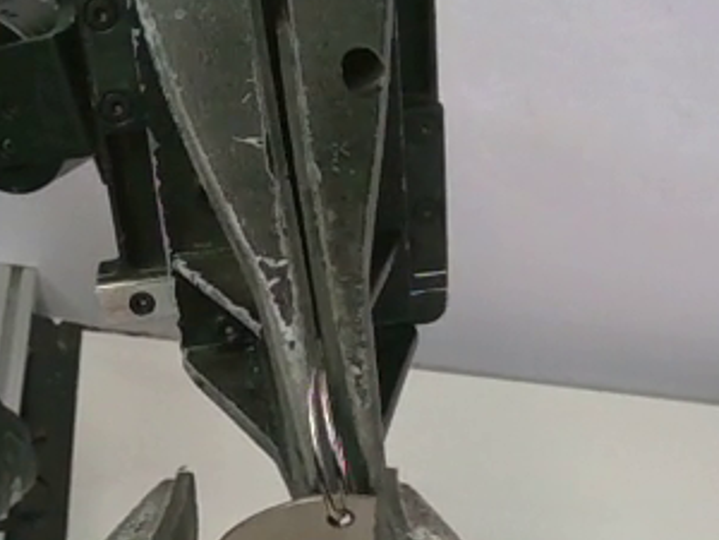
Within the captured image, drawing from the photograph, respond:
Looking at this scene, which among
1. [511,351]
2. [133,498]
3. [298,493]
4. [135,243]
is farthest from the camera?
[511,351]

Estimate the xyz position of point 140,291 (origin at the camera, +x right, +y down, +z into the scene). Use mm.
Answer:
(-49, 5, 227)

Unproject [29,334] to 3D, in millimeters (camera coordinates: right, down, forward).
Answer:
(-242, 48, 743)

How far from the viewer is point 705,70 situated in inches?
30.88

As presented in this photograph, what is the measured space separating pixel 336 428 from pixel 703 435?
772mm

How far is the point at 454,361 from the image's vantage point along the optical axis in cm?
92.4

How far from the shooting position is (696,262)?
894mm

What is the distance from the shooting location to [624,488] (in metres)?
0.785

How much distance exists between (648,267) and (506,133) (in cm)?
19.5

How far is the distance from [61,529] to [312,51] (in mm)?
496

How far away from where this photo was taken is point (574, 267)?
0.878 meters

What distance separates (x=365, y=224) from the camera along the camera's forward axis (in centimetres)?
17.9

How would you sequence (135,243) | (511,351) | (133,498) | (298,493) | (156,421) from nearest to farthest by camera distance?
(298,493), (135,243), (133,498), (156,421), (511,351)

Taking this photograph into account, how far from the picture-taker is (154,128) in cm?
20.2

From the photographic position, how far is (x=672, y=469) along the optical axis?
82.3 centimetres

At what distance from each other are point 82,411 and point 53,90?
17.24 inches

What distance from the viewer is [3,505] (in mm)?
478

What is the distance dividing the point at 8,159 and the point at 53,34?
4.7 cm

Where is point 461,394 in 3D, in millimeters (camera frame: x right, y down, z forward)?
(80, 100, 824)

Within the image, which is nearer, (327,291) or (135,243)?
(327,291)

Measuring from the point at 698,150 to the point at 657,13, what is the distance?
12.5 cm

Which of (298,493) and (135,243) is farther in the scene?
(135,243)

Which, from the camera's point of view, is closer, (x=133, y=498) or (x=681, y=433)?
(x=133, y=498)
